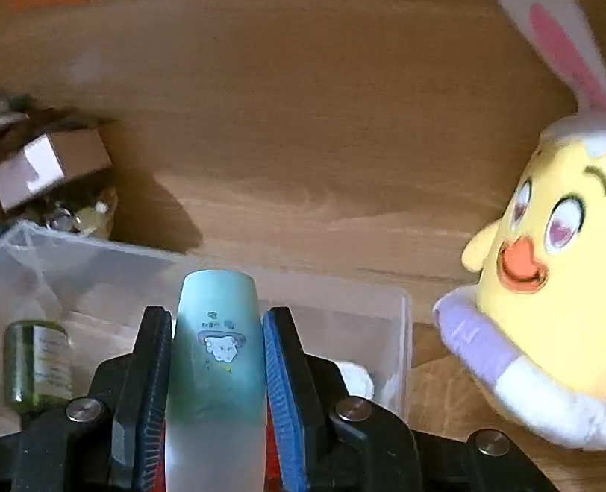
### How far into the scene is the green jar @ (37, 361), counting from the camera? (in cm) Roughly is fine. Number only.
22

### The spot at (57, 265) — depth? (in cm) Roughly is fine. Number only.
28

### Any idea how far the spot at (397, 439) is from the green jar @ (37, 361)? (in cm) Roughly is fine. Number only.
22

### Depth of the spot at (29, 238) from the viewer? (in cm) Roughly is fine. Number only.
27

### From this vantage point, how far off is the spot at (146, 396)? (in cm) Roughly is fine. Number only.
8

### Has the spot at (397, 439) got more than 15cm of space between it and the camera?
No

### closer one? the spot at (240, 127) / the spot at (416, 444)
spot at (416, 444)

